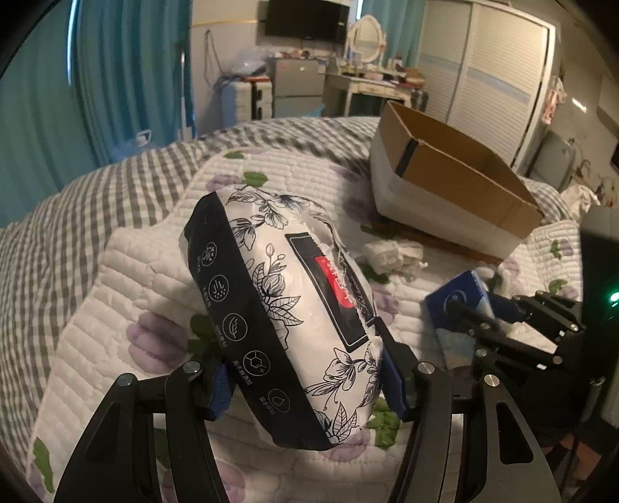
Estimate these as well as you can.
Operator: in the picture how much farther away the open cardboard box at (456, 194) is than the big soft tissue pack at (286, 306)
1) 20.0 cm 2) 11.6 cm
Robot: 2) 11.6 cm
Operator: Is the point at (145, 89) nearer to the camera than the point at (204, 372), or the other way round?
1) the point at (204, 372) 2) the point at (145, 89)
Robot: 1) the point at (204, 372)
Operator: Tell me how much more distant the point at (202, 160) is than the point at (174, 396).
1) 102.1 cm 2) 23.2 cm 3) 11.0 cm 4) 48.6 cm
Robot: 2) 23.2 cm
